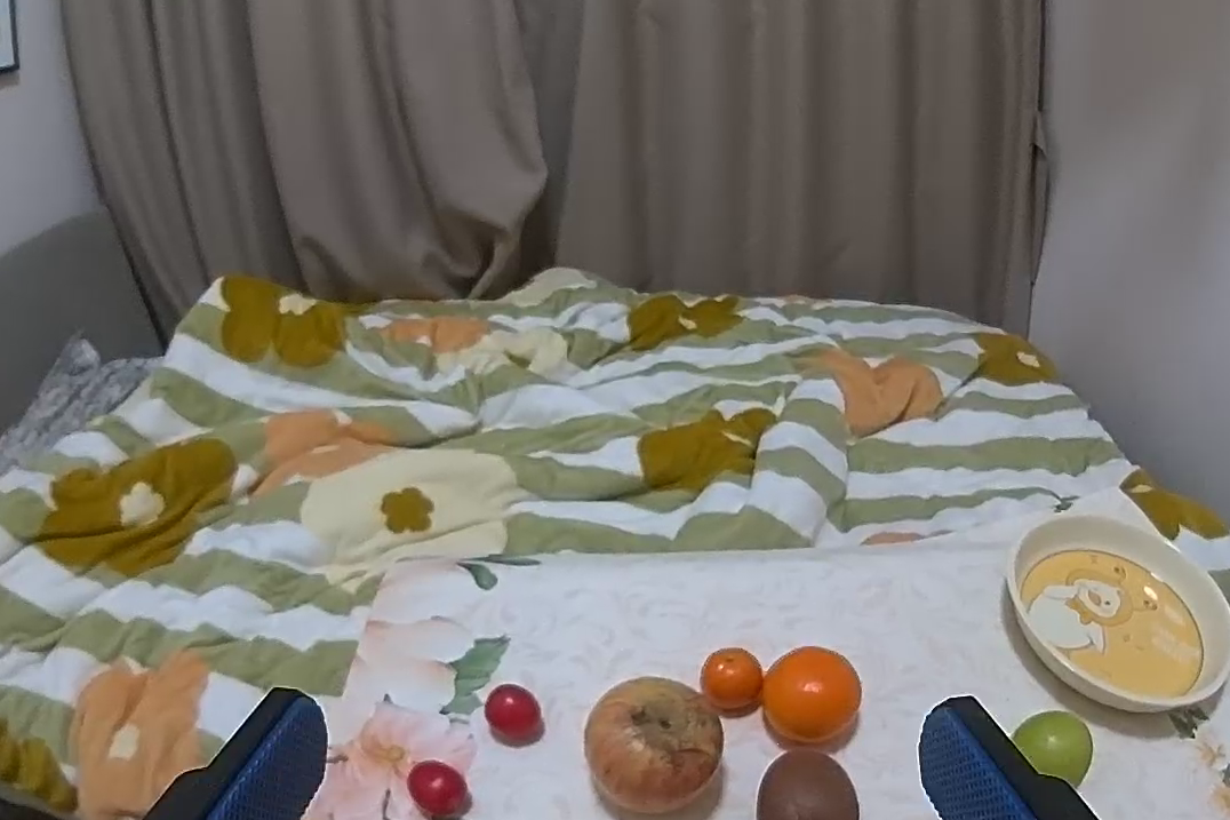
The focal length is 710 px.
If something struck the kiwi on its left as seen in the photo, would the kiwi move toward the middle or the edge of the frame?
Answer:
The edge.
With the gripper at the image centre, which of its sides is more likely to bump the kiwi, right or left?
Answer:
Right.
